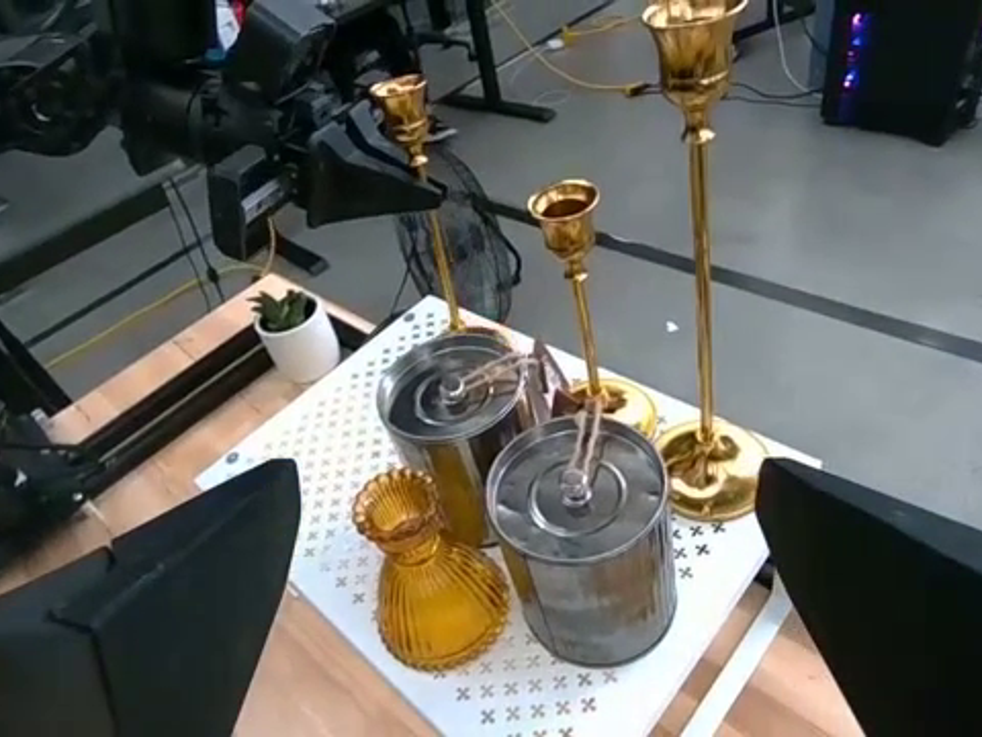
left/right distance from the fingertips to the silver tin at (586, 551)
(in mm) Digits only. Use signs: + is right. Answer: 31
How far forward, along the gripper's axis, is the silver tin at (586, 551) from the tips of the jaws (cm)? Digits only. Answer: 11.6
